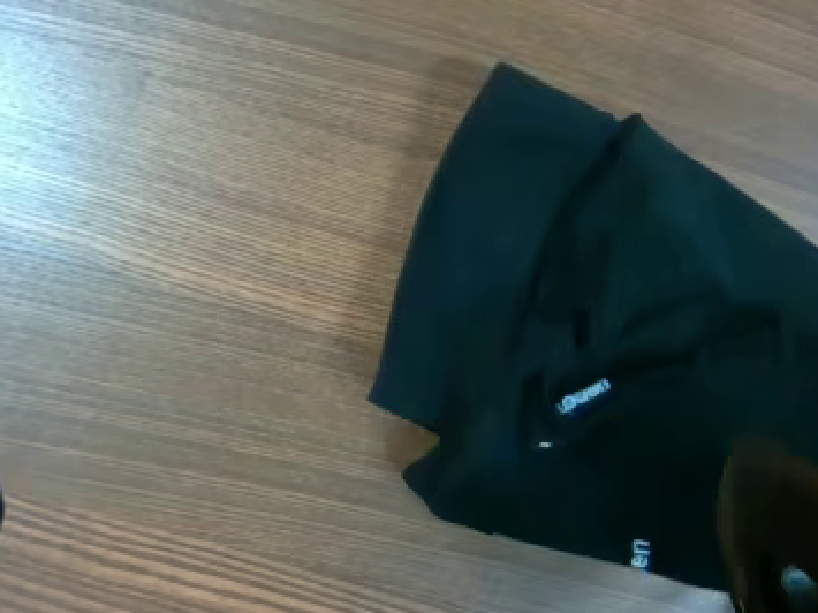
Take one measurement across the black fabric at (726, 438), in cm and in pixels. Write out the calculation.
Physical size ~ 19.3 cm
Edges: (673, 576), (805, 239)
Size in the image = sqrt((805 - 673)**2 + (576 - 239)**2) = 362 px
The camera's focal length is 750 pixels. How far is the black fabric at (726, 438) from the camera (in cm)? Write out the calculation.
Distance = focal length * physical size / size in the image = 750 * 19.3 / 362 = 40.0 cm
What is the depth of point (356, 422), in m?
0.390
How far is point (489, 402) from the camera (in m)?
0.376
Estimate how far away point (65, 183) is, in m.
0.376
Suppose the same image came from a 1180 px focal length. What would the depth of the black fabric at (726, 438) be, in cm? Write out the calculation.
Distance = focal length * physical size / size in the image = 1180 * 19.3 / 362 = 62.9 cm
